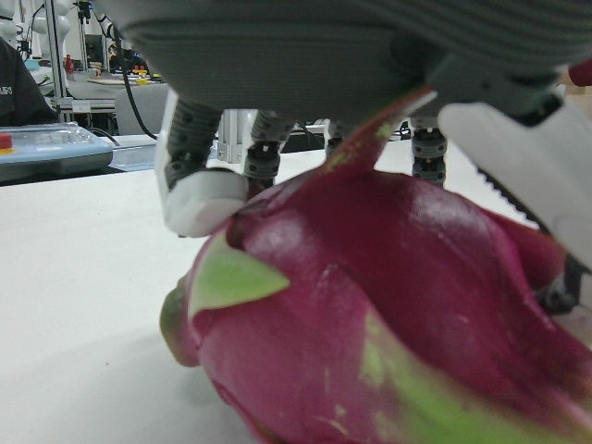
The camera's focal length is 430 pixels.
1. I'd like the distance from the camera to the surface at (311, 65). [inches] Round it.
3
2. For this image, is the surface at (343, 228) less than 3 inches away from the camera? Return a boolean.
False
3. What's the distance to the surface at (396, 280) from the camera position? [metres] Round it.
0.10
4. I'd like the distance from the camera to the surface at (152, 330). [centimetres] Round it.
24
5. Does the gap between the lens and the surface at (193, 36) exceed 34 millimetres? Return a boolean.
True
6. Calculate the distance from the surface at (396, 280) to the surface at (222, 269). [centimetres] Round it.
5
